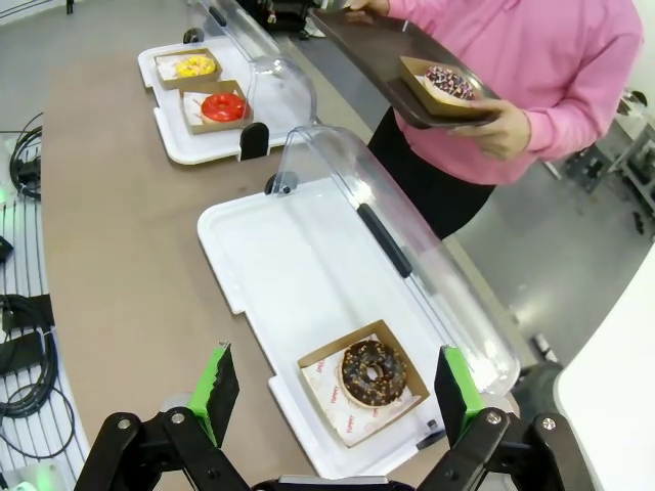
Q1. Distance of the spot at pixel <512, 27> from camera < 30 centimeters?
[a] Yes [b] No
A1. [b]

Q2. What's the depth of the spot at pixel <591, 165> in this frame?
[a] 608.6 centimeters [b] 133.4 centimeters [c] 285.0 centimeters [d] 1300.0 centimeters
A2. [c]

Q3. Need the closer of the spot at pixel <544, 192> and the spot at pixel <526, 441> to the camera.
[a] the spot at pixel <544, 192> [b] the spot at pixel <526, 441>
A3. [b]

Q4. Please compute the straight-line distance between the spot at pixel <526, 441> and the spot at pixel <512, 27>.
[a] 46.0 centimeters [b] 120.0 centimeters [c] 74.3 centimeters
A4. [c]

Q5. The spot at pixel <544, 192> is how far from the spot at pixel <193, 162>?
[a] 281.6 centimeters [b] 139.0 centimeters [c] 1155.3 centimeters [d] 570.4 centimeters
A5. [a]

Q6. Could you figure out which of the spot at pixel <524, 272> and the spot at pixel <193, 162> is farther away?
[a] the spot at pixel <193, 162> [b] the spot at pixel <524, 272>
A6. [b]

